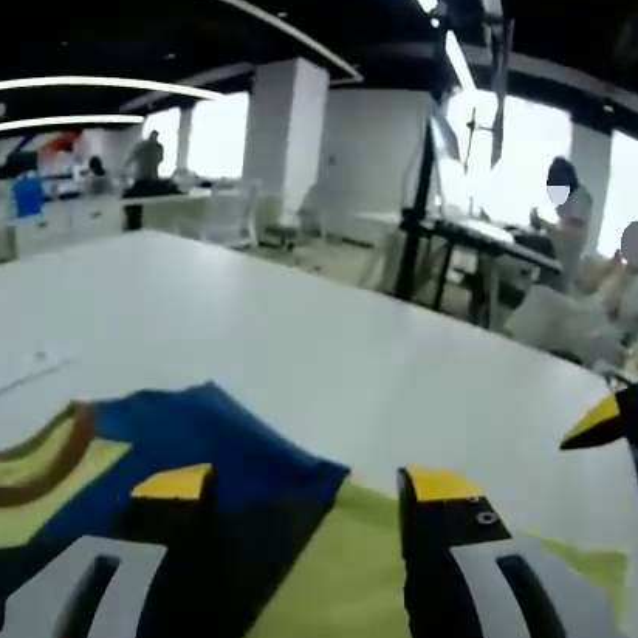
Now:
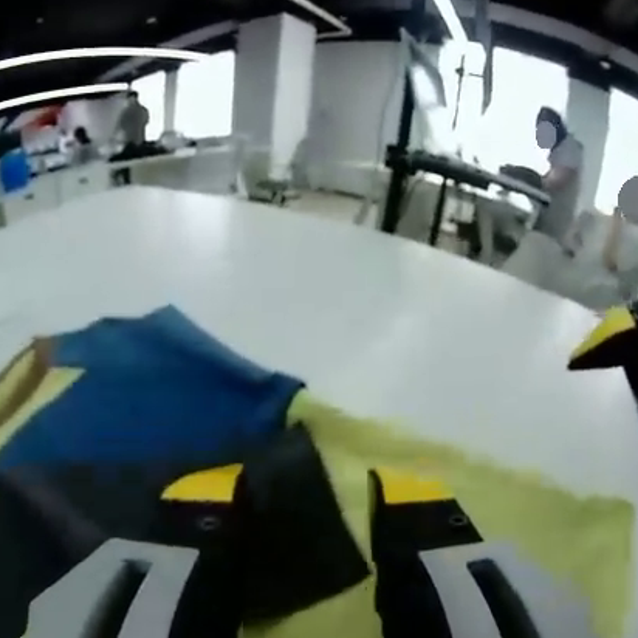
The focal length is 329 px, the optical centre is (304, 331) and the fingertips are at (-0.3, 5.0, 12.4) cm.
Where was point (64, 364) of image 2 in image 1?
[107, 436]
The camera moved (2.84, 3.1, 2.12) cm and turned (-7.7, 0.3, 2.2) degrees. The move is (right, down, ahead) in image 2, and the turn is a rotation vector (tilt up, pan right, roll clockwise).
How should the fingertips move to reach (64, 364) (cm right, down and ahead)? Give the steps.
Same point in image 1: (107, 436)
Lens distortion: too large to triangulate
Depth by eye ≈ 19.1 cm
Right of the camera ≈ -17.4 cm
Down from the camera ≈ 2.4 cm
From the fingertips = (right, down, depth) − fingertips = (-17.4, 2.4, 19.1) − (-0.3, 5.0, 12.4) = (-17.1, -2.6, 6.7) cm
Between the fingers? no
